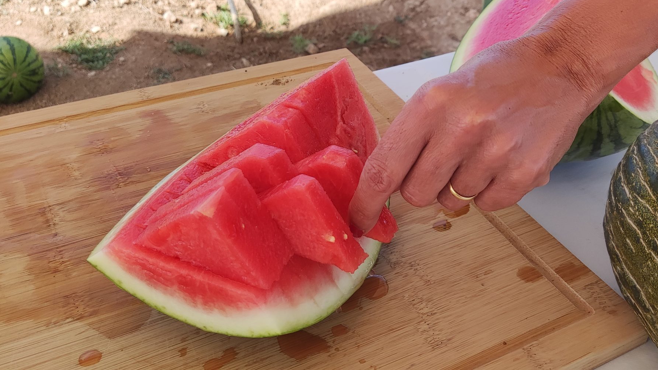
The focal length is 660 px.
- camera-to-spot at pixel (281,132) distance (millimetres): 580
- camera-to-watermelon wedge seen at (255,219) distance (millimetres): 507
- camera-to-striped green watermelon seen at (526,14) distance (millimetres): 683
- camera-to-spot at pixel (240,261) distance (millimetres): 496
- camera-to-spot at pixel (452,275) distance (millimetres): 580
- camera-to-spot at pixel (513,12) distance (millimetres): 696
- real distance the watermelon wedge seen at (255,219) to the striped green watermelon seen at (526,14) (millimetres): 362
